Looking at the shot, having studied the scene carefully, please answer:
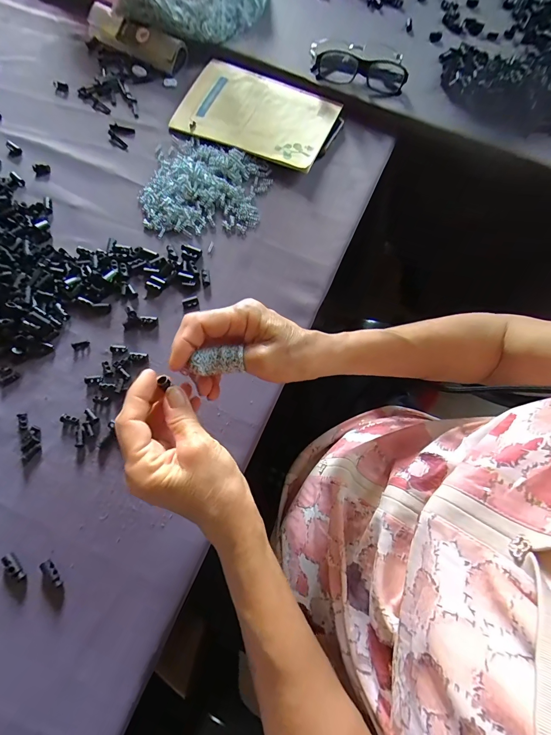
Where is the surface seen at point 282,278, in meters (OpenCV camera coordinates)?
(0.008, -0.106, 0.393)

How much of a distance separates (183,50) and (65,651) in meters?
0.741

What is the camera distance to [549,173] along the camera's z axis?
454 millimetres

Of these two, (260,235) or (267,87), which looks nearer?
(260,235)

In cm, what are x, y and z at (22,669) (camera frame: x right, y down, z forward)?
(-20.0, 23.9, 26.1)

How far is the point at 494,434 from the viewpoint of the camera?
0.757 feet

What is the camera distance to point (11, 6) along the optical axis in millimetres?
539

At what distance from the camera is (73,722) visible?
0.248 meters

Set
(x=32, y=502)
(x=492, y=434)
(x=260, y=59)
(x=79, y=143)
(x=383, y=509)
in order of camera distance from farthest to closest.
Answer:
1. (x=260, y=59)
2. (x=79, y=143)
3. (x=32, y=502)
4. (x=383, y=509)
5. (x=492, y=434)

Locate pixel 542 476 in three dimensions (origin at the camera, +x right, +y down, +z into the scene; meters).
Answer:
(0.154, 0.063, 0.191)

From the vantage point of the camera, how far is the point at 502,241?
21.85 inches

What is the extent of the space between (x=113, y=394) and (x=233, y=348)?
0.536 feet

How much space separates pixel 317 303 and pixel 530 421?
23.1 centimetres

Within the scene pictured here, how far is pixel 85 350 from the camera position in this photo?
35.0 cm

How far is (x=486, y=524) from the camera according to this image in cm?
19.9

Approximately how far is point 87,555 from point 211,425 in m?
0.151

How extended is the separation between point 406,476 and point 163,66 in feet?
2.136

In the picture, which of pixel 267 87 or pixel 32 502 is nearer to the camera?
pixel 32 502

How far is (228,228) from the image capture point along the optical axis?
0.412 metres

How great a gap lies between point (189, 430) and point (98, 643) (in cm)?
20.2

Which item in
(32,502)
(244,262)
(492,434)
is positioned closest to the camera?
(492,434)

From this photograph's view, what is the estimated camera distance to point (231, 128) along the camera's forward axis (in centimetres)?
45.3

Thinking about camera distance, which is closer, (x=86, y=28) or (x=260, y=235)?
(x=260, y=235)
